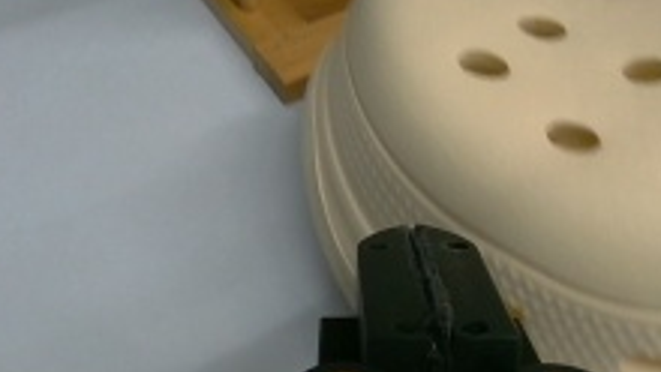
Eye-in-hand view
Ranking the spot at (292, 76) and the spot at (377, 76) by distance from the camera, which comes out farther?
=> The spot at (292, 76).
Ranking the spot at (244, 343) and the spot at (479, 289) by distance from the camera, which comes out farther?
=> The spot at (244, 343).
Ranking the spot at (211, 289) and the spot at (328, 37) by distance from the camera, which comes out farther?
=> The spot at (328, 37).
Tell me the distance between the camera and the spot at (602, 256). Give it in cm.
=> ~10.1 cm.
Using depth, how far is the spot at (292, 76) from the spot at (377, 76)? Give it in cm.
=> ~6.0 cm.
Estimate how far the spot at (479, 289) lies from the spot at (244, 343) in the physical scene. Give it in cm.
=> ~9.4 cm.
